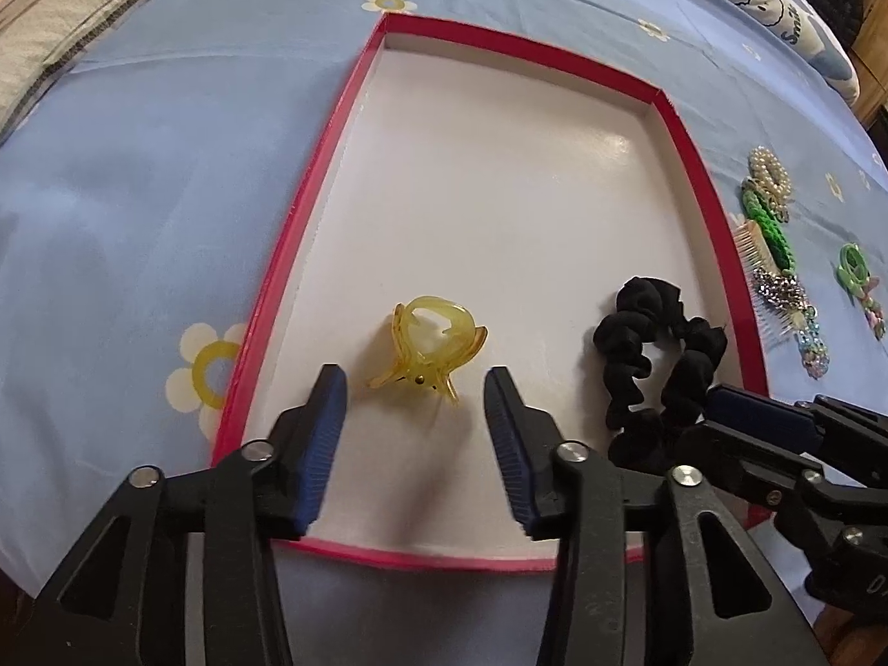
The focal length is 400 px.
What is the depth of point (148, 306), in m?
0.138
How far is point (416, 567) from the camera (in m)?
0.087
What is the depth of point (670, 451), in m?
0.117
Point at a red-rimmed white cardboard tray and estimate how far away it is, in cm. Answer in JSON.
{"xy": [503, 175], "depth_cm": 19.7}
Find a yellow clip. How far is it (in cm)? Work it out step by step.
Location: (431, 368)
Edge pixels: (392, 338), (465, 363)
Apparent size = √((465 − 392)² + (363 − 338)²) = 77 px
Real size ≈ 2.5 cm
Distance = focal length × real size / apparent size = 400 × 2.5 / 77 = 13.0 cm
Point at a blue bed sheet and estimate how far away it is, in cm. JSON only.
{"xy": [111, 245], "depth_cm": 14.8}
